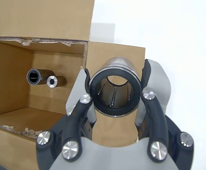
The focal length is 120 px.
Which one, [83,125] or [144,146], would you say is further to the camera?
[83,125]

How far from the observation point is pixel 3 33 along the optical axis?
0.301m

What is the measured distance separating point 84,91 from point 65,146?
4.5 centimetres

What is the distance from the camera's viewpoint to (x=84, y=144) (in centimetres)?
7.0

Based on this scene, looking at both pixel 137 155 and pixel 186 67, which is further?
pixel 186 67

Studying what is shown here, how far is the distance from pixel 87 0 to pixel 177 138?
0.915 ft

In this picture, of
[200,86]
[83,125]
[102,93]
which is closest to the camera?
[83,125]

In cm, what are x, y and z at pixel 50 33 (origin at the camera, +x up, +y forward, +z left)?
(11.4, 26.1, 11.8)

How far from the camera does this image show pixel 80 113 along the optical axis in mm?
87

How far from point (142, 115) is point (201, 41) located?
0.372 meters

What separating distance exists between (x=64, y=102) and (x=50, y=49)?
18.7 centimetres

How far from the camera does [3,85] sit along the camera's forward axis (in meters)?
0.391

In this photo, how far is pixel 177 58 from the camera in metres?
0.327

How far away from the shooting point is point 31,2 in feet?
0.881

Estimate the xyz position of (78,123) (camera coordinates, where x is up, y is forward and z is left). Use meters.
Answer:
(-0.024, 0.081, 0.016)

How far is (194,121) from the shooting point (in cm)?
32.8

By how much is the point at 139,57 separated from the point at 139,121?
0.159 meters

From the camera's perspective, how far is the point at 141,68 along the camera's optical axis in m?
0.222

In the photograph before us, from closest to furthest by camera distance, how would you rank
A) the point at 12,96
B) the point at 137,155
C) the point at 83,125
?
the point at 137,155 → the point at 83,125 → the point at 12,96

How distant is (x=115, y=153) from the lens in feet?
0.206

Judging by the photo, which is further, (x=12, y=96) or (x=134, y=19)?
(x=12, y=96)

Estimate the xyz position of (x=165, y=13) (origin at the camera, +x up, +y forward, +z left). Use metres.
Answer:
(0.227, 0.321, -0.196)

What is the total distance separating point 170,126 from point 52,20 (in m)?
0.296
